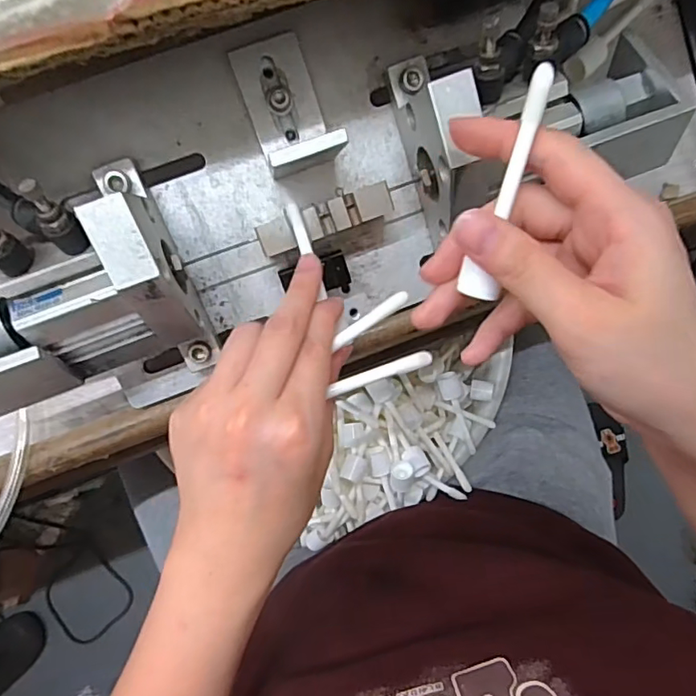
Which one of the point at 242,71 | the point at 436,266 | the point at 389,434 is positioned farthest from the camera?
the point at 389,434

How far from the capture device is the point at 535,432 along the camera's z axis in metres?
0.47

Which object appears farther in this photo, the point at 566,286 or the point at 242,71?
the point at 242,71

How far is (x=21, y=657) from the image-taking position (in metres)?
0.97

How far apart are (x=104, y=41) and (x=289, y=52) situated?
10.3cm

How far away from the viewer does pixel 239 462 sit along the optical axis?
22.2cm

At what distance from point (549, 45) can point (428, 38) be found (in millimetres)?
78

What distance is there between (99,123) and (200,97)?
51 millimetres

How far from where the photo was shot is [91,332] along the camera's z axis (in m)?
0.26

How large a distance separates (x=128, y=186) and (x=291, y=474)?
6.57 inches

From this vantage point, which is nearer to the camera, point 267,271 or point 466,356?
point 466,356

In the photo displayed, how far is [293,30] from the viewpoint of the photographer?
296 millimetres

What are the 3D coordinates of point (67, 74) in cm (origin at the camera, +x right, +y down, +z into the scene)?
(-13.9, -13.4, 30.2)

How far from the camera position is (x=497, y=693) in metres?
0.20

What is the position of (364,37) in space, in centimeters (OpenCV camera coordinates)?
(1.0, -15.6, 30.1)

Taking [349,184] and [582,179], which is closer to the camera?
[582,179]

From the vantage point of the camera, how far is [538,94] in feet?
0.67

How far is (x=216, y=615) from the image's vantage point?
0.771 ft

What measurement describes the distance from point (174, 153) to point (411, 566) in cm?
27.1

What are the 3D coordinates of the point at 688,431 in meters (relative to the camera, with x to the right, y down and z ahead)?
(0.124, 0.031, 0.188)

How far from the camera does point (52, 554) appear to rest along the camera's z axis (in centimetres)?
98.4

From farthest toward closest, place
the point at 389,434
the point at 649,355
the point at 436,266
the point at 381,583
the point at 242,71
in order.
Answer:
1. the point at 389,434
2. the point at 381,583
3. the point at 242,71
4. the point at 436,266
5. the point at 649,355

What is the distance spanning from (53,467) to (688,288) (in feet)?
1.11
